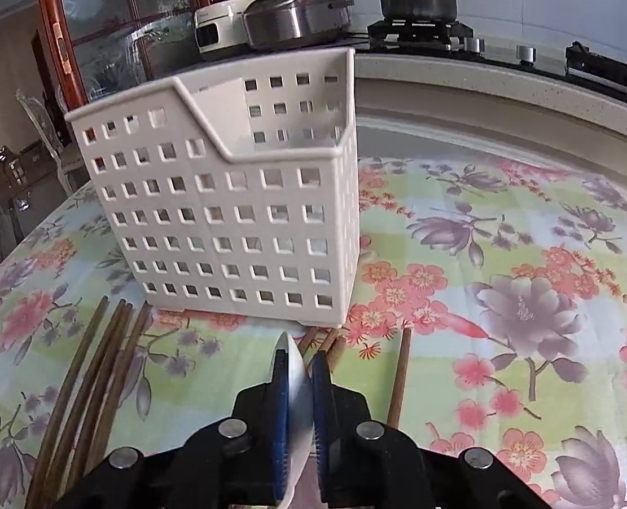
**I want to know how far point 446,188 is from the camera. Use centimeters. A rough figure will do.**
33 cm, roughly.

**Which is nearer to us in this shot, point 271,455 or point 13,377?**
Point 271,455 is nearer.

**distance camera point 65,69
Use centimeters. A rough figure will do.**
Point 65,69 sits about 90 cm away.

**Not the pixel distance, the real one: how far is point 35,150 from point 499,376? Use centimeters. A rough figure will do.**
Just about 625 cm.

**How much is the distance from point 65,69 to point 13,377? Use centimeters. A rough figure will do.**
~125 cm

